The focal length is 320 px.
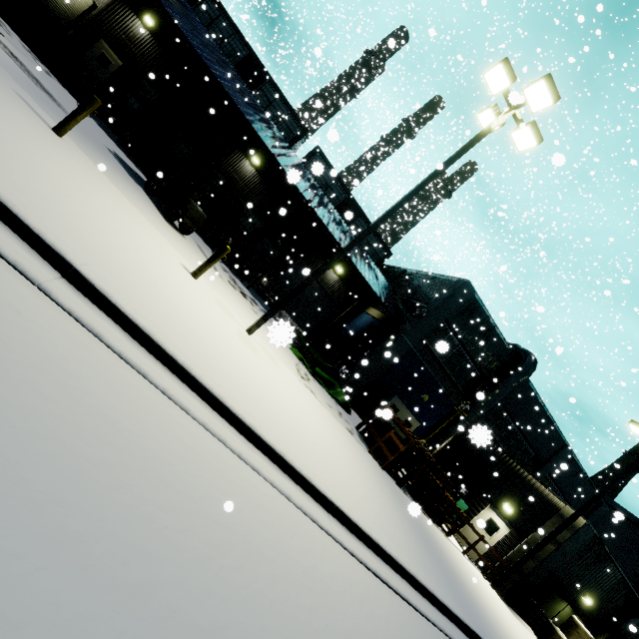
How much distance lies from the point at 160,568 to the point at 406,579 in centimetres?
556

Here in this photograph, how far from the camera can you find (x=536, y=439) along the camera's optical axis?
2328 cm

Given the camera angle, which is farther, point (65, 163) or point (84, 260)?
point (65, 163)

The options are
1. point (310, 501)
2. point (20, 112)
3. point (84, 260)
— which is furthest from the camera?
point (20, 112)

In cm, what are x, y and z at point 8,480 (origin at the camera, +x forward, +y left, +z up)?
(185, 180, -93)

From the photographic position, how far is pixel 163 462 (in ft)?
9.77

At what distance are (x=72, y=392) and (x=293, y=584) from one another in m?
2.85

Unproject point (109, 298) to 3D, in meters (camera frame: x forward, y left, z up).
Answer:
(3.77, 2.48, 0.25)

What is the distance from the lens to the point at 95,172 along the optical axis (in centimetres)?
740

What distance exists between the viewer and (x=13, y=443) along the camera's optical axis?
6.61 ft

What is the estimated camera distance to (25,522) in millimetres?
1774

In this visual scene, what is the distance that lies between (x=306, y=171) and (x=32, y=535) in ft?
75.7

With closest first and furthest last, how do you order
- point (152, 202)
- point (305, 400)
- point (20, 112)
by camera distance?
point (20, 112)
point (305, 400)
point (152, 202)

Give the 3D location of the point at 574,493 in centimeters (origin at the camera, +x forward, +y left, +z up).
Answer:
(2559, -2044, -1396)

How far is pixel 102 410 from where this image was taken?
2.81 meters

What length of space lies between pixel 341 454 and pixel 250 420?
422 cm

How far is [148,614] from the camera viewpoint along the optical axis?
1965 millimetres

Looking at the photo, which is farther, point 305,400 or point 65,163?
point 305,400

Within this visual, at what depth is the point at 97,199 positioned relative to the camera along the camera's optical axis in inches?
239

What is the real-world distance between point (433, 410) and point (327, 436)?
14.9 metres

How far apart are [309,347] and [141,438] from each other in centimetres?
1601

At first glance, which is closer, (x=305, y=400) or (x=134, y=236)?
(x=134, y=236)

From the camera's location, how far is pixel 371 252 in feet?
92.5
